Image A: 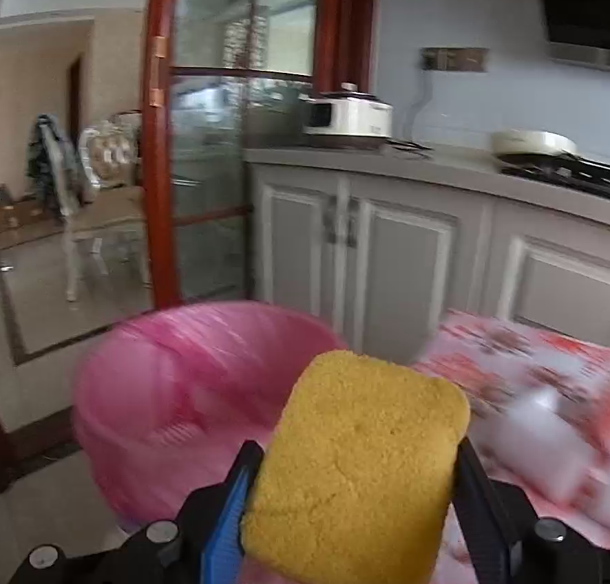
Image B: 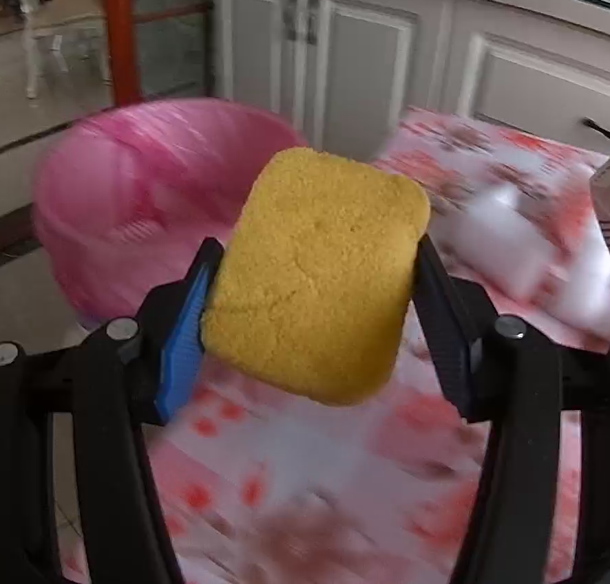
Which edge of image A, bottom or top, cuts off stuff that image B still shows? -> bottom
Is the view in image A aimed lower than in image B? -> no
